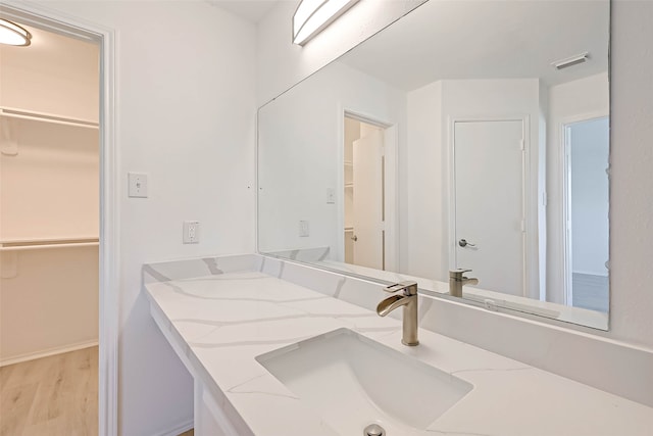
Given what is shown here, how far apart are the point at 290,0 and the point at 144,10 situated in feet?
2.20

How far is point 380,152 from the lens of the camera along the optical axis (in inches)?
43.4

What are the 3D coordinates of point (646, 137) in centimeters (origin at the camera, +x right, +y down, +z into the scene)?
(56, -14, 53)

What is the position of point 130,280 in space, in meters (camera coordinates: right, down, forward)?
(-0.87, 0.28, 1.33)

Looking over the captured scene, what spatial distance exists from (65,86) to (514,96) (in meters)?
3.09

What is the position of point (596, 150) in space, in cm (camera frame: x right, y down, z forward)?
(54, -14, 60)

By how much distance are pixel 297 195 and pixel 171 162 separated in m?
0.62

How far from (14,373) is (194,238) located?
1828 mm

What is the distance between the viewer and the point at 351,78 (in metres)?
1.19

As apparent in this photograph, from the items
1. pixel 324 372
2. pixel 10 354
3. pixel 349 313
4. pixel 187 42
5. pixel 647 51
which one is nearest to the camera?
pixel 647 51

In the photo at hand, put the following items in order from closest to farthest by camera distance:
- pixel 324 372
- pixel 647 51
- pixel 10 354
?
pixel 647 51 → pixel 324 372 → pixel 10 354

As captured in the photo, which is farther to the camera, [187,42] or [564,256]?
[187,42]

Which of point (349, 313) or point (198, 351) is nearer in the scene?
point (198, 351)

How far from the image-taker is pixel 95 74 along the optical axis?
2.50m

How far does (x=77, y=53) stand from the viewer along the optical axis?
2.30m

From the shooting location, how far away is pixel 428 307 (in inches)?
33.0

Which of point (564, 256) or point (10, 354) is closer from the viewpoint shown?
point (564, 256)

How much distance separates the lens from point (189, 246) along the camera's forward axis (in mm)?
1491

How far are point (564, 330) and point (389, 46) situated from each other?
0.96 m

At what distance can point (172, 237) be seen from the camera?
4.73 feet

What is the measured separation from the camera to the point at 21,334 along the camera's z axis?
7.24 feet

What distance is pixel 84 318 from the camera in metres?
2.47

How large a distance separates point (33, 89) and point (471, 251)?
123 inches
